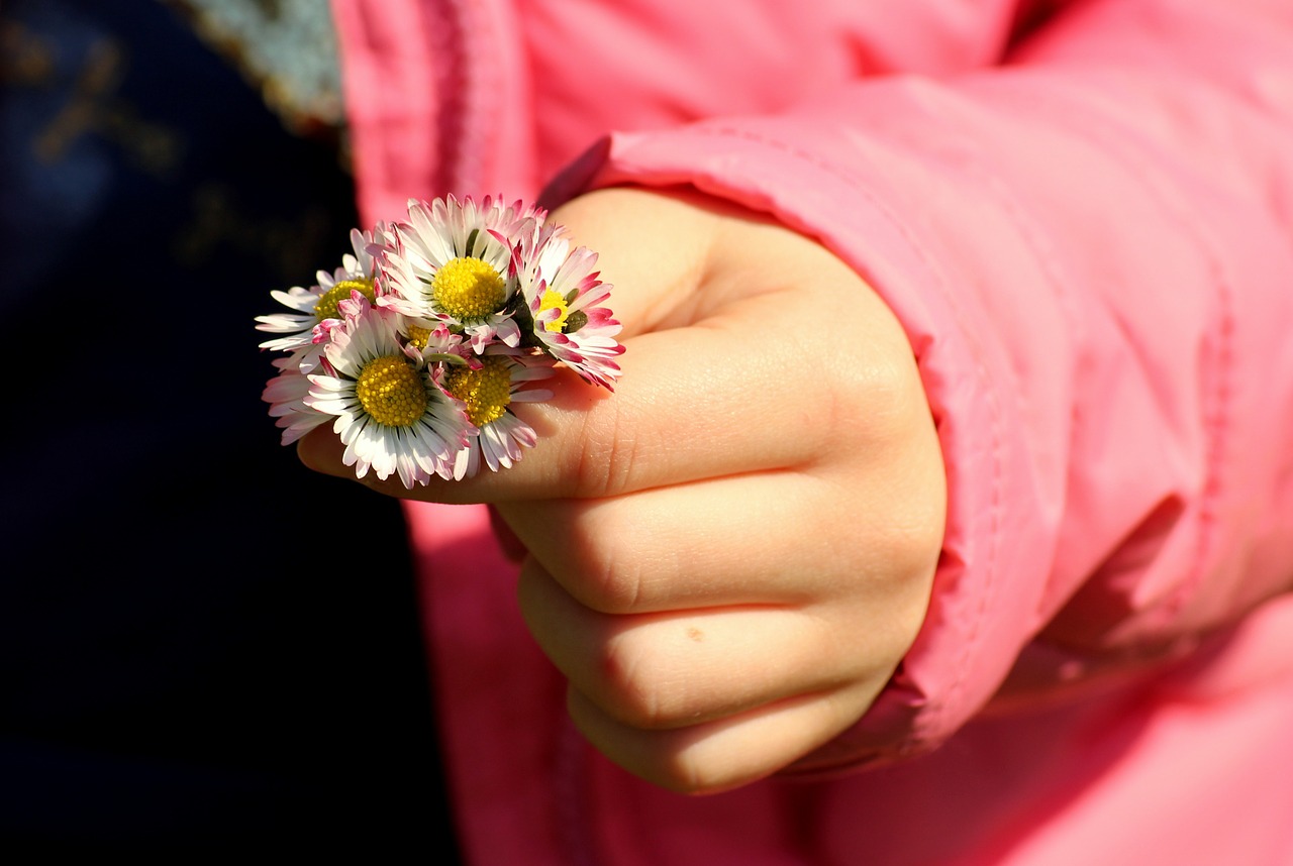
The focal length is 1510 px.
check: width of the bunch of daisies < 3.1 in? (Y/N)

Y.

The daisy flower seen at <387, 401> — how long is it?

0.8 in.

